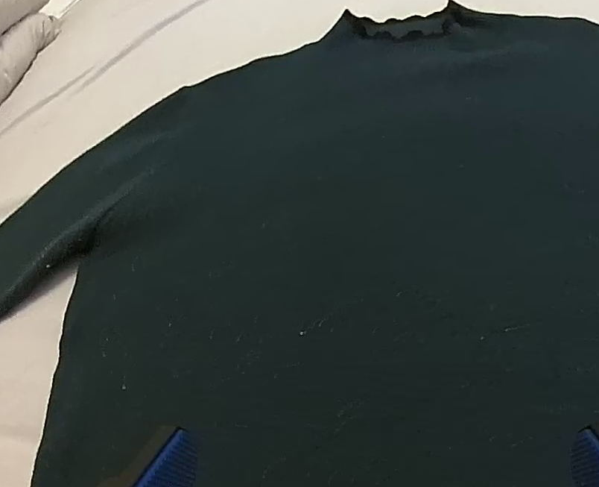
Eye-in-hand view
How far into the scene is the dark green sweater seen at column 455, row 299, counting from the camera? I need it in millimetres.
Around 192 millimeters.
Give an estimate of the distance between the surface at column 372, row 114 and the dark green sweater seen at column 455, row 299. I need it in millimetres.
Around 146 millimeters.
From this vantage point, how far off is the surface at column 107, row 411? I need it in millimetres.
Around 219 millimeters.
